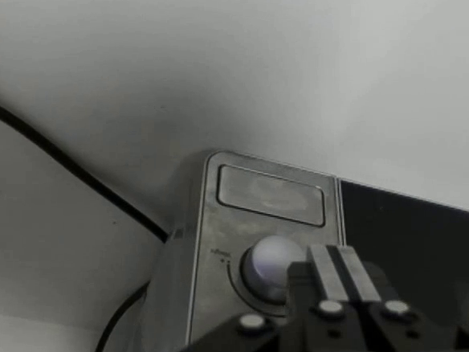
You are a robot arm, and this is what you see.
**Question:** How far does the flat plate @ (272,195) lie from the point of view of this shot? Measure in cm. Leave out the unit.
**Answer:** 29.1

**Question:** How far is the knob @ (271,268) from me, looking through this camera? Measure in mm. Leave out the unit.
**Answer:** 251

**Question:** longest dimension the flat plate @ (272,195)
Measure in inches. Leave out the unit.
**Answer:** 2.4

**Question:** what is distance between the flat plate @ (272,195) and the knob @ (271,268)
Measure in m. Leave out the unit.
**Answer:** 0.054

